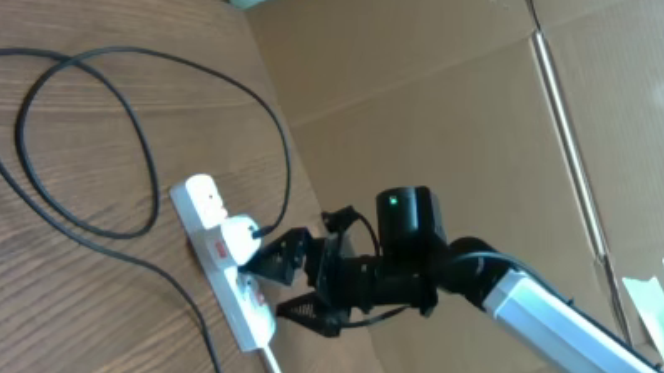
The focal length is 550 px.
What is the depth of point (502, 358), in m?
0.982
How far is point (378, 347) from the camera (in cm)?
102.4
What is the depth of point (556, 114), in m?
0.862
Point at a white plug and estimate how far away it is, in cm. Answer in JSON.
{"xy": [224, 243], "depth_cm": 56.4}
